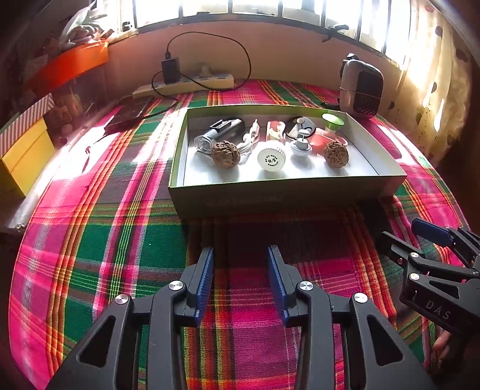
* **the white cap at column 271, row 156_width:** 0.03 m.
